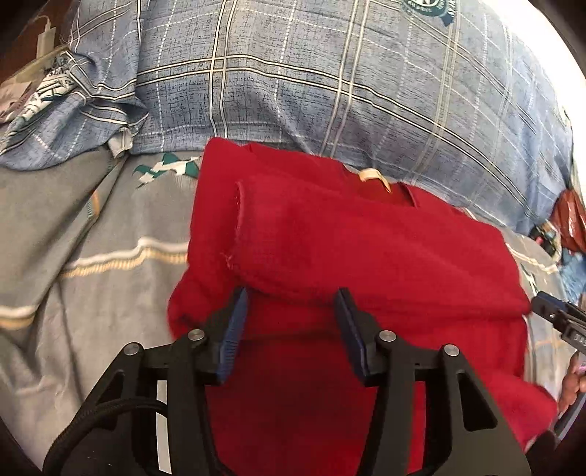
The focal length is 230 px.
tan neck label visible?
Yes
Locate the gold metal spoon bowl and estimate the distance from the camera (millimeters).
The camera can't see the gold metal spoon bowl from here.
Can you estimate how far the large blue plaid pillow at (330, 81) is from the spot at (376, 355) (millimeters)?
259 mm
